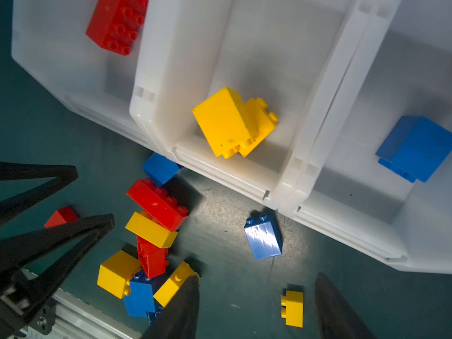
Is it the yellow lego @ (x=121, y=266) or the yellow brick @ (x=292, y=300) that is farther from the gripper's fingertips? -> the yellow lego
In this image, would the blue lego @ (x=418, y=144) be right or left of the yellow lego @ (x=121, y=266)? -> right
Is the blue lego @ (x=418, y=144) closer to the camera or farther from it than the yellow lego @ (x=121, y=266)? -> closer
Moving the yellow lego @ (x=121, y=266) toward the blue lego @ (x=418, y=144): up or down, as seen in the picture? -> up
